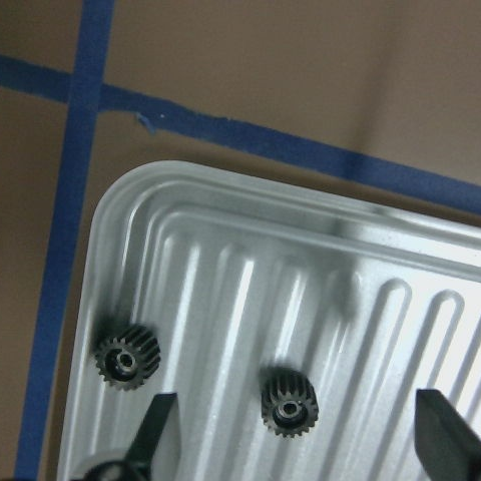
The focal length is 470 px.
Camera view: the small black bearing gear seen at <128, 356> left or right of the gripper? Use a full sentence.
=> Relative to the end effector, the small black bearing gear seen at <128, 356> falls on the left.
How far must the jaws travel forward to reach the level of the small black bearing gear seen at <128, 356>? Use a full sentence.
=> The small black bearing gear seen at <128, 356> lies ahead of the gripper tips, along the gripper axis, by 1.2 centimeters.
